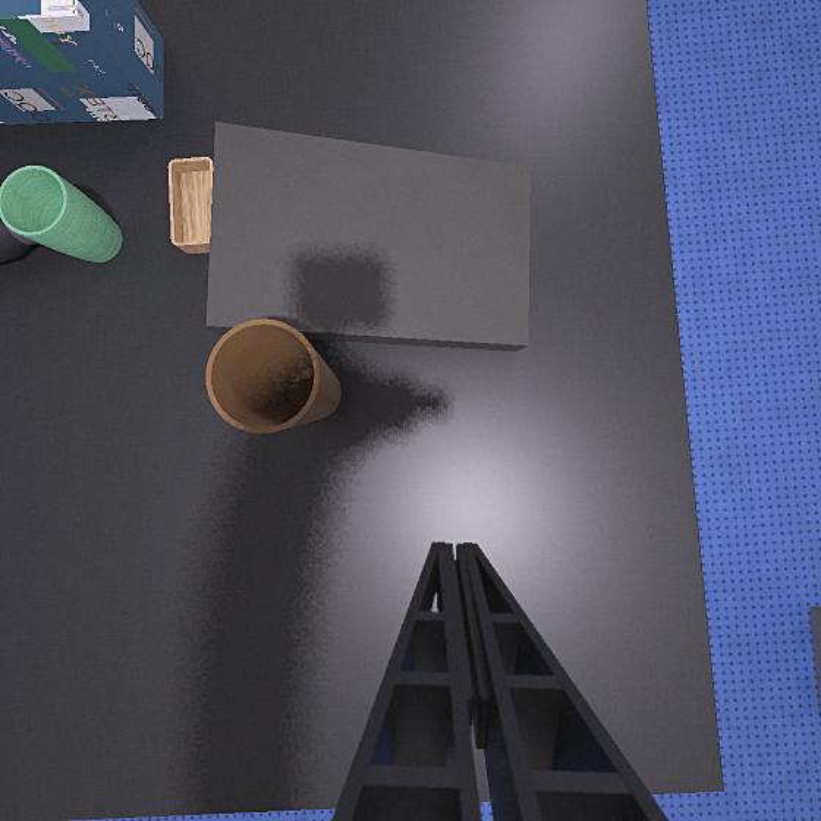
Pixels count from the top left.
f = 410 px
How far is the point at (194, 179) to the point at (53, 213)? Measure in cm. 11.2 centimetres
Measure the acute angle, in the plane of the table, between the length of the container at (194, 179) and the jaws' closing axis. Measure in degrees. 85 degrees
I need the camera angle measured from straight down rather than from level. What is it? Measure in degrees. 3 degrees
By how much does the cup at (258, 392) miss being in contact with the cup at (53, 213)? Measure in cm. 17.6 centimetres
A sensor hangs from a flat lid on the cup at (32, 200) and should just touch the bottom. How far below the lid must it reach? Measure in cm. 5.3 centimetres
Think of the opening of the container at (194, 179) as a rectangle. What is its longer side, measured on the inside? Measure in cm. 6.8 centimetres
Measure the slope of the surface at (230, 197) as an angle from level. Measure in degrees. 12 degrees
